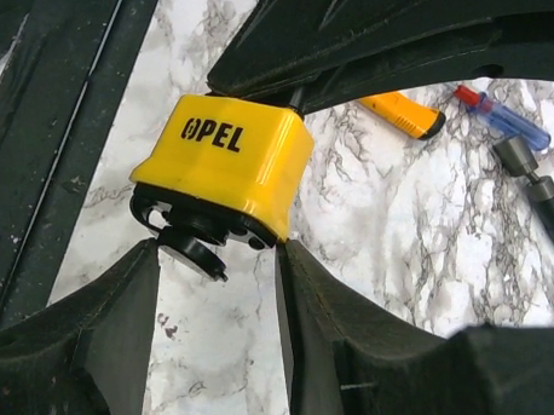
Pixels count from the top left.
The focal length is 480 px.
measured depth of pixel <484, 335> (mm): 36
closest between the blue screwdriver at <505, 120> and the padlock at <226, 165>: padlock
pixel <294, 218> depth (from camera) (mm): 418
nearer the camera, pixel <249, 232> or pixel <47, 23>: pixel <249, 232>
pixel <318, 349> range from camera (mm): 80
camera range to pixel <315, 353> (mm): 84
